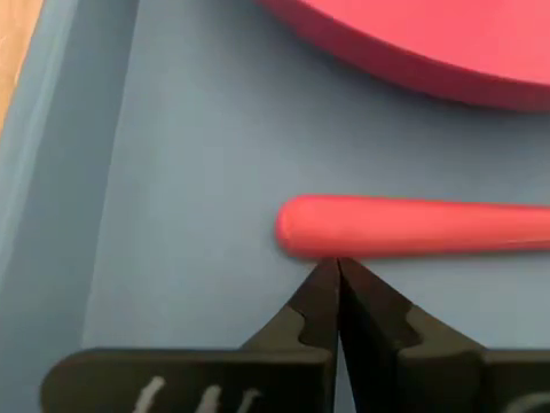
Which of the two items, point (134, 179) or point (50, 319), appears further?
point (134, 179)

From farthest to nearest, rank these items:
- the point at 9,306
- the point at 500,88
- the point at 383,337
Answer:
the point at 500,88 → the point at 9,306 → the point at 383,337

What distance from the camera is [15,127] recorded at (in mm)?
98

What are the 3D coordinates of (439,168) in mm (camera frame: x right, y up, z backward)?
(58, 13, -127)

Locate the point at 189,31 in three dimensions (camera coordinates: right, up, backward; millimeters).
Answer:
(-33, 69, -148)

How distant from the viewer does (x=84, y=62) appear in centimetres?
12.0

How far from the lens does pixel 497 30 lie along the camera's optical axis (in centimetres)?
15.4

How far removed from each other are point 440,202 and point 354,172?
0.03 m

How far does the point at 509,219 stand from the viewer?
0.11 m

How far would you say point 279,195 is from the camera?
0.12 metres

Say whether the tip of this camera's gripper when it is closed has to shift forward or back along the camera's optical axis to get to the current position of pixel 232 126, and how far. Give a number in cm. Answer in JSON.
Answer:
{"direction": "forward", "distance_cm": 2.2}

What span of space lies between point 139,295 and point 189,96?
7.1 cm

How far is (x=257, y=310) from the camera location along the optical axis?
103 mm

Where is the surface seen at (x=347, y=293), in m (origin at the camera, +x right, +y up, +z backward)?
(0.017, -0.020, -0.085)

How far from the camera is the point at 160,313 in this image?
0.10 metres

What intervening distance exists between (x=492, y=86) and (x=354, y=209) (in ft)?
0.18

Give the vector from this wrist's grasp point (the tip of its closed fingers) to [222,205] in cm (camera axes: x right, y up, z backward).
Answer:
(-3.3, 1.9, -0.8)

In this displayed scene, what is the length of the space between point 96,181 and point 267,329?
0.08 m

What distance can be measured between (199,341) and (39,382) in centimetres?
3.5

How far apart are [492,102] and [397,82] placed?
0.101 feet

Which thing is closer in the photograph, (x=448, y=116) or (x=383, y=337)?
(x=383, y=337)

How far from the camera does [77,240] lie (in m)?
0.10

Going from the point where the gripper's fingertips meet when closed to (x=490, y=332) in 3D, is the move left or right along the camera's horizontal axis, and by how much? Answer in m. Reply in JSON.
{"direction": "right", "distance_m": 0.045}

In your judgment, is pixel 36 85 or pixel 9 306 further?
pixel 36 85

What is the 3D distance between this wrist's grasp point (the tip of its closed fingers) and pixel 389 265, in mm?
17

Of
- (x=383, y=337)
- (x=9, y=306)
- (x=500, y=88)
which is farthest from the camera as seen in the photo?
(x=500, y=88)

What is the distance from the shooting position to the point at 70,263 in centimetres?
9.9
